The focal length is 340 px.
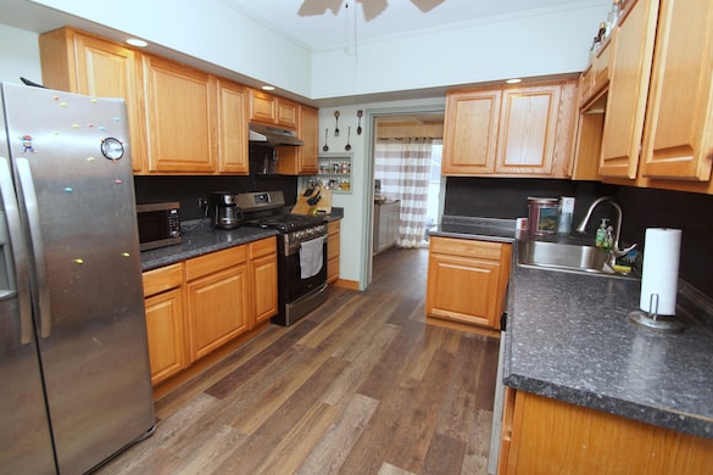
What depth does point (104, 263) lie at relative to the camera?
56.4 inches

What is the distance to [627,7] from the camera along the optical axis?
137 cm

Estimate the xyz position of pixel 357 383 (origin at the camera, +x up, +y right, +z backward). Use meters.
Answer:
(-0.98, 0.00, -2.29)

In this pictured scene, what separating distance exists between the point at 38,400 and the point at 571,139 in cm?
349

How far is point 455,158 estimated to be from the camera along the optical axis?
305 cm

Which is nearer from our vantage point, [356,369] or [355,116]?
[356,369]

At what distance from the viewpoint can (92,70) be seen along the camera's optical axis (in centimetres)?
176

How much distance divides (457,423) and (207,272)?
5.88 ft

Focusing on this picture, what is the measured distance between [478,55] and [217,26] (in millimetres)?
1939

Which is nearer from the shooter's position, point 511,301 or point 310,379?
point 511,301

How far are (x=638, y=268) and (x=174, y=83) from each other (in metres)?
3.01

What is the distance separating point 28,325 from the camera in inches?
48.0

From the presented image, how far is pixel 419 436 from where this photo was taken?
1854 mm

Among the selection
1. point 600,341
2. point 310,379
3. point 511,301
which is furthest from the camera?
point 310,379

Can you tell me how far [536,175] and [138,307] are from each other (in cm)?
295

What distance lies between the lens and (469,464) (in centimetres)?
169

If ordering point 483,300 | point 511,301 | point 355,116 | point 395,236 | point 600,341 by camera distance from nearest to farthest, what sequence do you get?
point 600,341
point 511,301
point 483,300
point 355,116
point 395,236

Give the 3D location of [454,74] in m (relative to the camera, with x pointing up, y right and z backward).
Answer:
(1.32, 0.78, -2.72)

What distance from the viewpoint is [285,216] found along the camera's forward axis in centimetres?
349

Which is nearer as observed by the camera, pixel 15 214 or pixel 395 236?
pixel 15 214

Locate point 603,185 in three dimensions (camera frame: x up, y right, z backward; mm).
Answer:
(432, 2042, -2862)

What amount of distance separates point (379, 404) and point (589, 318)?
4.29 ft

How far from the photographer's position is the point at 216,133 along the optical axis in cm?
253
